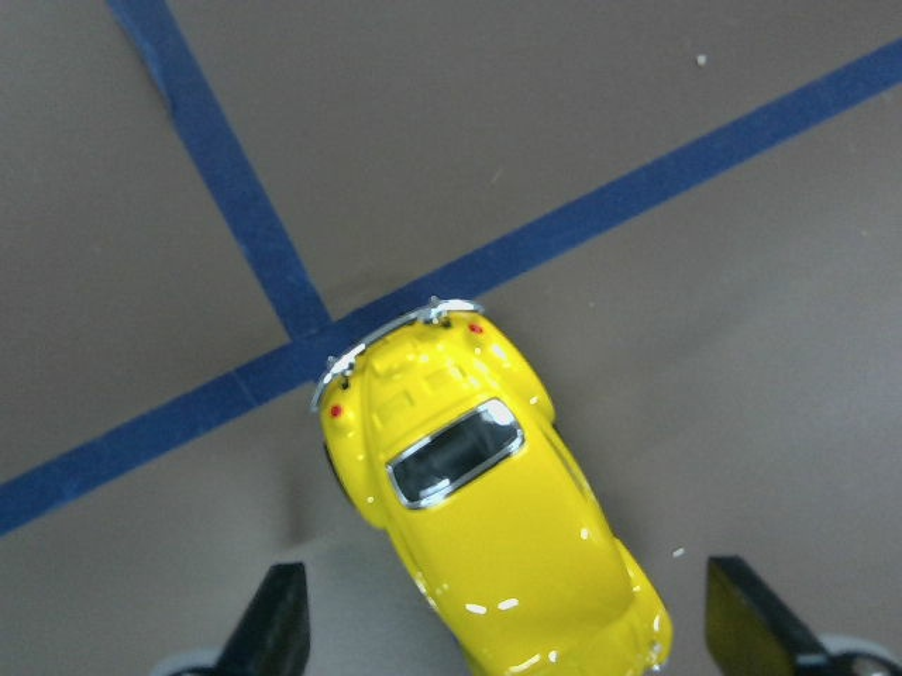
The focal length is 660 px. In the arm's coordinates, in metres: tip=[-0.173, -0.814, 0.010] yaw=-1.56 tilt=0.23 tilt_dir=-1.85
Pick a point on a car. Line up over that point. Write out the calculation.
Car: pixel (446, 449)
Going straight down, the gripper lands at: (502, 573)
Offset right in the picture ≈ -0.019 m
Offset up in the picture ≈ 0.043 m
Picture right, in the arm's axes = (cos(yaw), sin(yaw)) = (cos(-1.56), sin(-1.56)) = (0.011, -1.000)
Picture up, in the arm's axes = (-sin(yaw), cos(yaw)) = (1.000, 0.011)
Move = offset right * picture right + offset up * picture up = -0.019 * (0.011, -1.000) + 0.043 * (1.000, 0.011) = (0.043, 0.019) m
Goal = tip + move = (-0.173, -0.814) + (0.043, 0.019) = (-0.130, -0.795) m
Distance to move = sqrt(0.043^2 + 0.019^2) = 0.047 m
Lined up already (within 0.02 m)? 0.047 >= 0.02, so no
